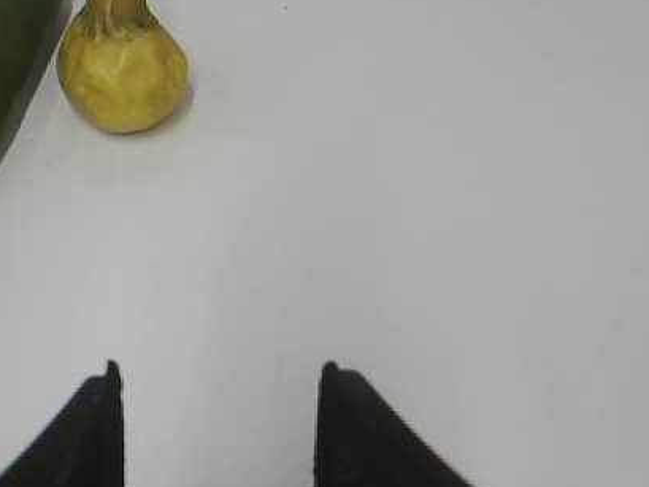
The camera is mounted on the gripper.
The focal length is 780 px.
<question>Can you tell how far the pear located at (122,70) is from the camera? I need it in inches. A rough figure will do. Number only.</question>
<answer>16</answer>
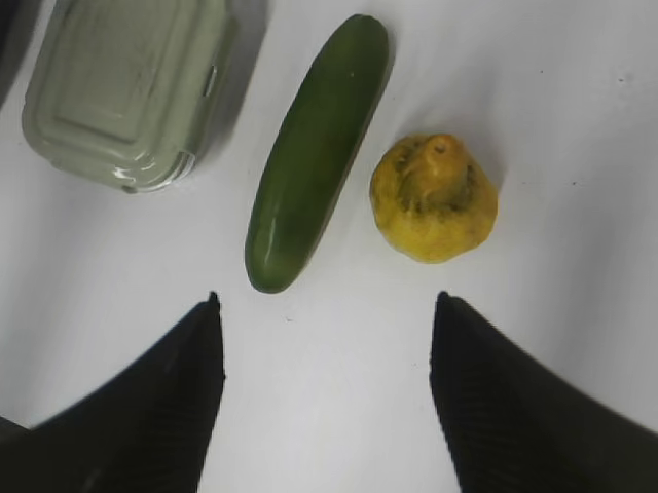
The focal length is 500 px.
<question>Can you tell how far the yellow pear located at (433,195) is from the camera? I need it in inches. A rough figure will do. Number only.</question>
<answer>10</answer>
